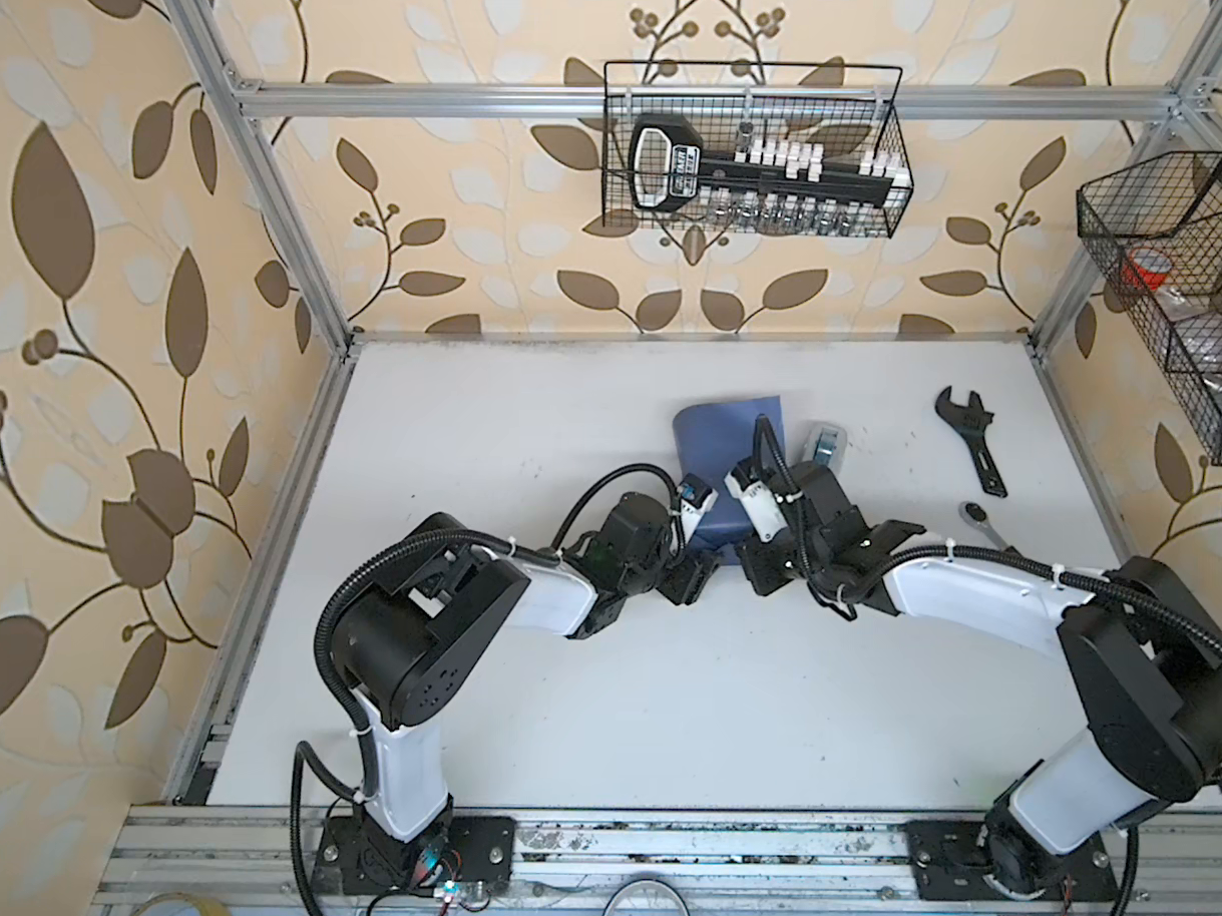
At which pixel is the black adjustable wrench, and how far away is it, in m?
(971, 419), 1.107 m
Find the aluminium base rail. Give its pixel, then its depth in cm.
(175, 886), 74.0 cm
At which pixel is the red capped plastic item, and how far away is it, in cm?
(1151, 273), 81.9 cm
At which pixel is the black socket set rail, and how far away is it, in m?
(671, 165), 0.851 m
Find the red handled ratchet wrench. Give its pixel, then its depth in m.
(969, 510), 1.004 m
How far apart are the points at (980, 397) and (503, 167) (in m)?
0.787
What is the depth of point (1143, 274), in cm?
81.6
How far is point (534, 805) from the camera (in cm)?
79.4
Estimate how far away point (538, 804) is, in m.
0.795
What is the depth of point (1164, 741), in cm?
44.6
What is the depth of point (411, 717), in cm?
48.9
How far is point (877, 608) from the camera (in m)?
0.666
